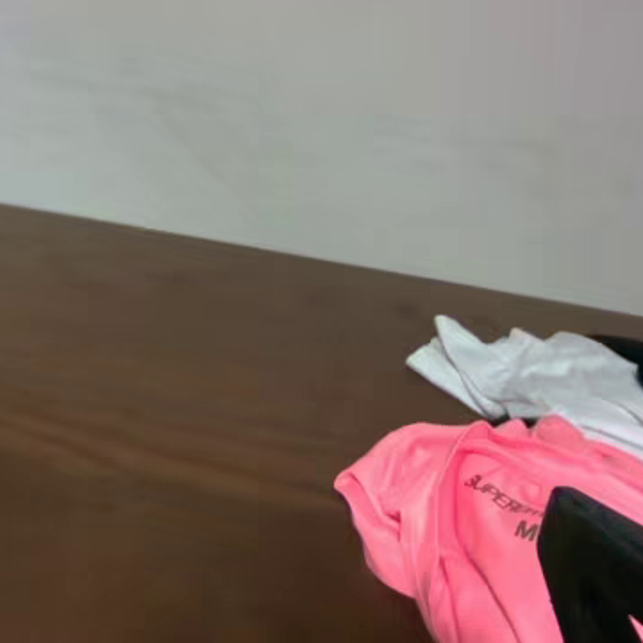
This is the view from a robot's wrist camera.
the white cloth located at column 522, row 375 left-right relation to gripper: right
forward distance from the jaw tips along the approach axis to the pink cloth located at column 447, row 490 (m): 0.16
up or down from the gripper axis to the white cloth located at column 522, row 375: down
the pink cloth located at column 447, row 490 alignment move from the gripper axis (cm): 10 to the right / 13 down
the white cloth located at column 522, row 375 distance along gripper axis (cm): 30
